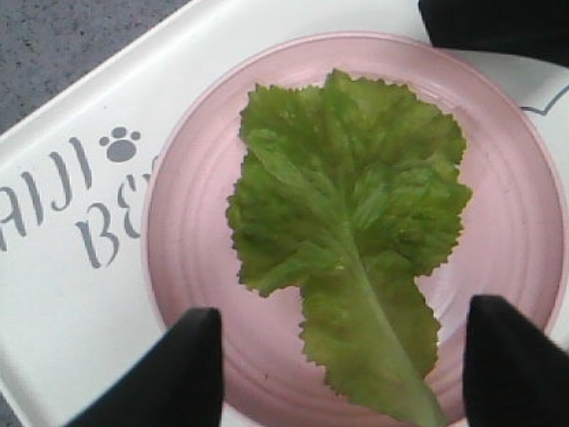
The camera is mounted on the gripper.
If the gripper had to move its fingertip point to the leaf, what x, y, z displacement in centimetres along the camera axes (x right, y down, z forward) would that be?

(0.4, -1.8, 20.6)

